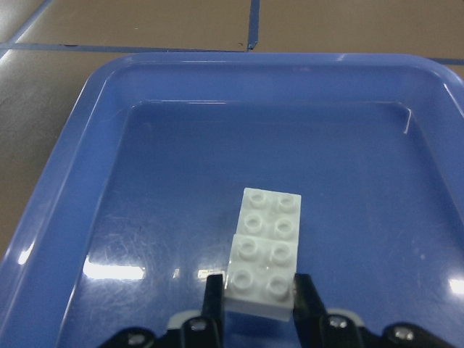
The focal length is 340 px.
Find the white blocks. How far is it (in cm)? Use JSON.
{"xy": [265, 246], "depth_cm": 16.5}
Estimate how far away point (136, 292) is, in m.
0.176
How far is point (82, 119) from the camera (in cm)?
21.8
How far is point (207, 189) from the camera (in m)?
0.217
